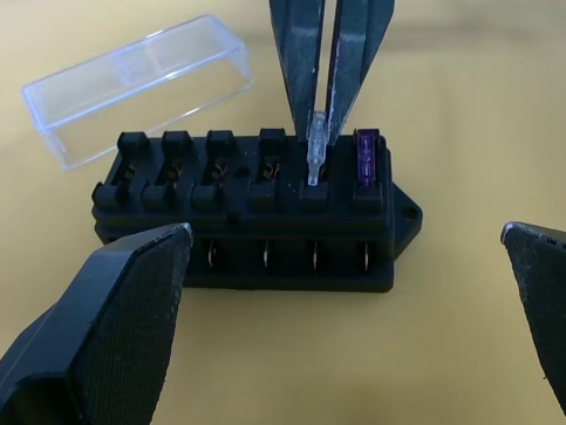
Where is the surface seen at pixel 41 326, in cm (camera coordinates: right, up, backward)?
(-3.3, -1.6, -6.5)

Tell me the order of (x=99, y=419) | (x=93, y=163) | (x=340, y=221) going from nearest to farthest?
(x=99, y=419)
(x=340, y=221)
(x=93, y=163)

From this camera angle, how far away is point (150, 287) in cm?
8.2

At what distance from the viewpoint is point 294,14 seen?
12.7cm

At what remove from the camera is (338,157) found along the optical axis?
14.7 cm

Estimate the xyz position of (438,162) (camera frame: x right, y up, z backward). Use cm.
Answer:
(6.2, 2.0, -18.0)

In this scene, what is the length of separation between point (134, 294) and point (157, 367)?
18 mm

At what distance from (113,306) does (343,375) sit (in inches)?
3.54

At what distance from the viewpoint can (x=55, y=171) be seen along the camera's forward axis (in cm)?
20.5

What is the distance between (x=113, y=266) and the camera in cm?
7.4

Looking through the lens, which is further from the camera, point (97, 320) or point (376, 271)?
point (376, 271)

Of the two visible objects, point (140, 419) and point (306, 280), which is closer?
point (140, 419)

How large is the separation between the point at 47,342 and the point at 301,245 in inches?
3.63

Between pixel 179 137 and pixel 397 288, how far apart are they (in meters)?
0.090

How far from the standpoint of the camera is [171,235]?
0.315 ft

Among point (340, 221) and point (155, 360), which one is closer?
point (155, 360)

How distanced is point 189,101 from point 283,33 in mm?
101

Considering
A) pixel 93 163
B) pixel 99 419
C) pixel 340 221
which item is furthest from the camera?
pixel 93 163

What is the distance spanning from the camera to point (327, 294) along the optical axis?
157mm

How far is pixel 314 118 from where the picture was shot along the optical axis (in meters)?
0.136

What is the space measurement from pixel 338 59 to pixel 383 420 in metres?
0.102

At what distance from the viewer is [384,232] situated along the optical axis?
0.136m

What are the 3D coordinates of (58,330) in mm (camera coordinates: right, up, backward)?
(-30, -16, -63)
